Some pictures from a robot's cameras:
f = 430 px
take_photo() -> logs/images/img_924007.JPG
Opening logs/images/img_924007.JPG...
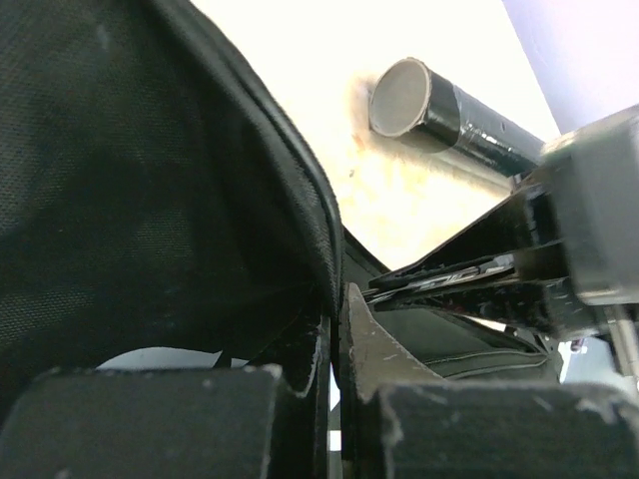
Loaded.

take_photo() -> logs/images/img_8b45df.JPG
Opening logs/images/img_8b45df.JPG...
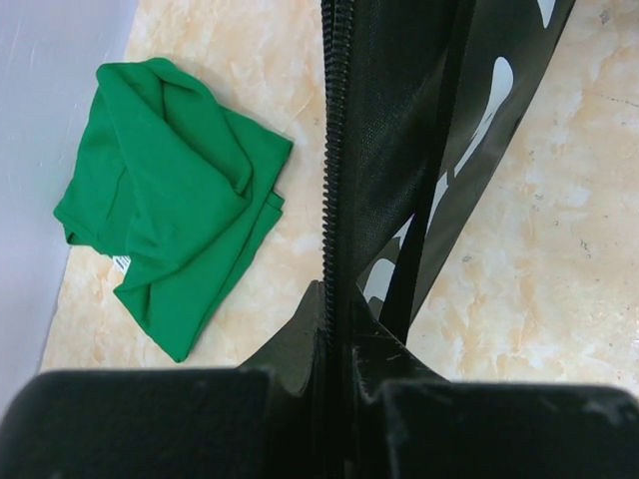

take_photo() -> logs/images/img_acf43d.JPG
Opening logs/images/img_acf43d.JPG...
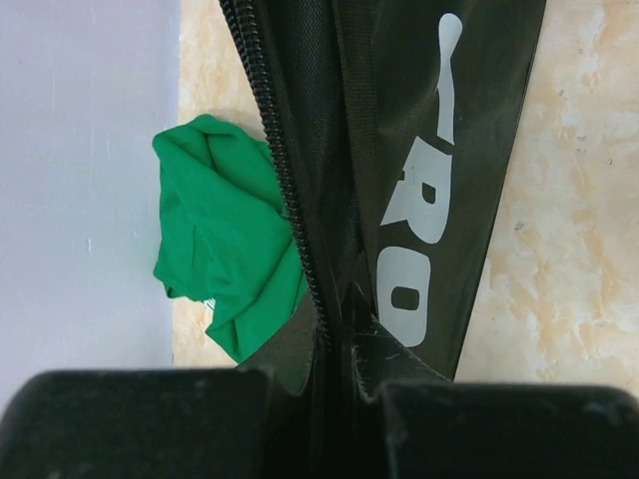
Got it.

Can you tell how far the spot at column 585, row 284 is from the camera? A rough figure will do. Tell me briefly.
Its depth is about 229 mm.

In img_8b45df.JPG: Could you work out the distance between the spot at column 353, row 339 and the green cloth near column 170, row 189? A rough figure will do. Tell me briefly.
303 mm

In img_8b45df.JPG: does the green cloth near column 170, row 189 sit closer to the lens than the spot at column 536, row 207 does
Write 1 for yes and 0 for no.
0

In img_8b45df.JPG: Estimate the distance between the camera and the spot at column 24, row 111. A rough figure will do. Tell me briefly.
I'd estimate 437 mm.

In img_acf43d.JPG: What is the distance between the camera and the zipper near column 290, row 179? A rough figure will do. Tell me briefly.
91 mm or so.

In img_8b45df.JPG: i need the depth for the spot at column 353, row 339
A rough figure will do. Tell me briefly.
Roughly 95 mm.

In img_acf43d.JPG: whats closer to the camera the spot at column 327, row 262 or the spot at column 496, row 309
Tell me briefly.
Closer: the spot at column 327, row 262

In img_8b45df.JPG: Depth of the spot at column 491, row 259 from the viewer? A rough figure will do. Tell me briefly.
That's 273 mm.

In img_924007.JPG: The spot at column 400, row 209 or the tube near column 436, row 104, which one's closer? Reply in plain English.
The tube near column 436, row 104, by the look of it.

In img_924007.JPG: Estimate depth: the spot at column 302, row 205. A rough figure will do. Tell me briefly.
It's about 129 mm away.

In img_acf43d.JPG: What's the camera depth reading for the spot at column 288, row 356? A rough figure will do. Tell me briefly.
Estimated at 85 mm.

